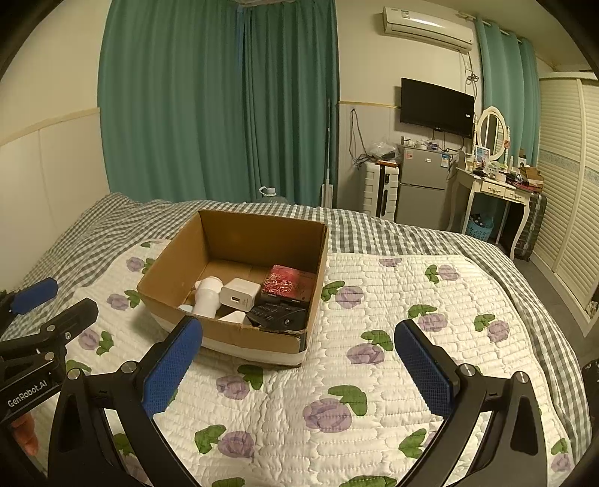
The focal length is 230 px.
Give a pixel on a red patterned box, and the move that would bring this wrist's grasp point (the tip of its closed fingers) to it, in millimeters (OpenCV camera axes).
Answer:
(288, 283), offset (-17, 9, 204)

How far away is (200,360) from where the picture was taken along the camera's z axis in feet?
0.907

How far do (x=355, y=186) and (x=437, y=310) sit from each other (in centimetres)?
198.0

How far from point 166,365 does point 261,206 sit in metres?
0.571

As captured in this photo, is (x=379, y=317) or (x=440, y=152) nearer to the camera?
(x=379, y=317)

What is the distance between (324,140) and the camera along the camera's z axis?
6.646ft

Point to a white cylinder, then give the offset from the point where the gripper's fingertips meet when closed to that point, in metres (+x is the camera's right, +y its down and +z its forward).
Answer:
(207,296), offset (-0.134, 0.028, 0.183)

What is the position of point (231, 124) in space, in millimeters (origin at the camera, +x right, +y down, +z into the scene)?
(-614, -1146, 1799)

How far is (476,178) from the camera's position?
1.343 metres

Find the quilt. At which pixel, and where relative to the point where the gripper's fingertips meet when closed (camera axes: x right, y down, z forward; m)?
(374,374), offset (0.086, 0.106, 0.102)

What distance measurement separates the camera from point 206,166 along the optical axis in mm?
1563

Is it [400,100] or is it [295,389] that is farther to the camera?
[400,100]

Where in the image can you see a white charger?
(239, 294)

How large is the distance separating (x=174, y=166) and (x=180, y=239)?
4.033 ft

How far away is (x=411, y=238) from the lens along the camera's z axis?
49.3 cm

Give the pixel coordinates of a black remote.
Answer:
[278, 314]

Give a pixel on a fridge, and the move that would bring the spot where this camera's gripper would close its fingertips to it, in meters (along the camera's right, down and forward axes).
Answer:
(425, 187), offset (1.005, -0.553, 1.469)

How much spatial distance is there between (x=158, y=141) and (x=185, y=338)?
1.439 metres

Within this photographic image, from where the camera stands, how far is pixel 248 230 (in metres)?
0.374

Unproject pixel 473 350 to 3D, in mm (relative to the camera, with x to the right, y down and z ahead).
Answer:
(238, 135, 227)

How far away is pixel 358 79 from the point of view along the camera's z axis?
162.2cm

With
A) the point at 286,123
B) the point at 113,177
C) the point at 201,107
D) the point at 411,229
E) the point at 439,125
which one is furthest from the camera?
the point at 286,123

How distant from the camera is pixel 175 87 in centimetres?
103.7
